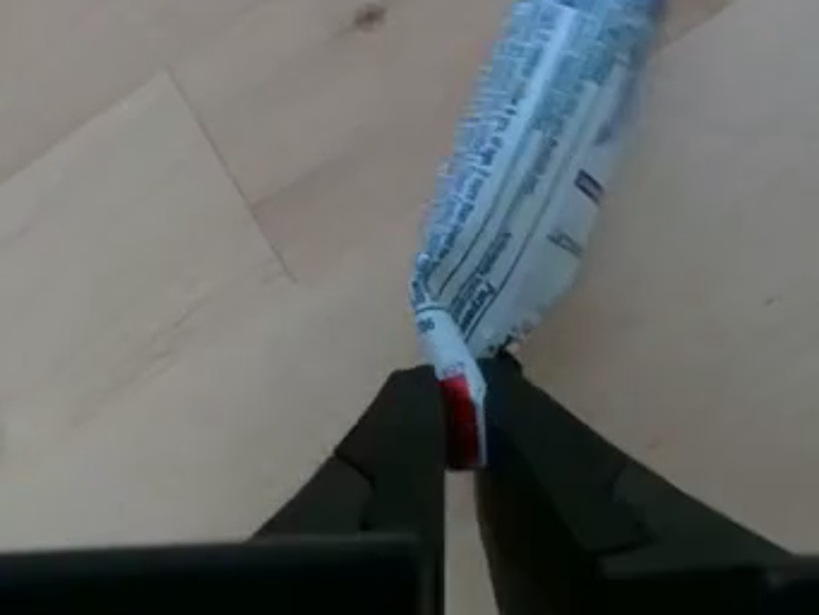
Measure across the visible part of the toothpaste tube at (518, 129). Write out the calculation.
True size ≈ 2.2 cm
Endpoints: (467, 111), (611, 164)
Apparent size = √((611 − 467)² + (164 − 111)²) = 153 px
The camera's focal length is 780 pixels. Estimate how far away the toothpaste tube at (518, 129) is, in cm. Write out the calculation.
Depth = focal length × true size ÷ apparent size = 780 × 2.2 ÷ 153 = 11.2 cm
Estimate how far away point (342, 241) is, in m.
0.13
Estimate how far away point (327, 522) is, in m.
0.06
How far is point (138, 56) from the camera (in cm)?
14.2
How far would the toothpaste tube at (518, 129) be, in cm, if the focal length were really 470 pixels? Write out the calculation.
Depth = focal length × true size ÷ apparent size = 470 × 2.2 ÷ 153 = 6.8 cm
